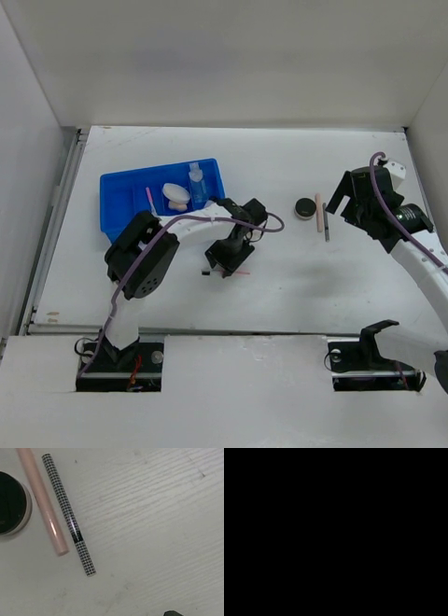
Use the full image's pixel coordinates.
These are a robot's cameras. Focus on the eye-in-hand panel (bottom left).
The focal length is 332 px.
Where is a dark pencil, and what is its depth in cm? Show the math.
Location: (69, 514)
Edges: (45, 454), (91, 575)
Size in the image = √((91 - 45)² + (575 - 454)²) = 129 px
Real size ≈ 13.0 cm
Distance from the camera = focal length × real size / size in the image = 332 × 13.0 / 129 = 33.5 cm
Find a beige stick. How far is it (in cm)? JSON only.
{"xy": [41, 493], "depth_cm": 33.5}
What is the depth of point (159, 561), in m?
0.323
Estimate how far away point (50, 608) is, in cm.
34.5
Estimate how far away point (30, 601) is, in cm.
34.8
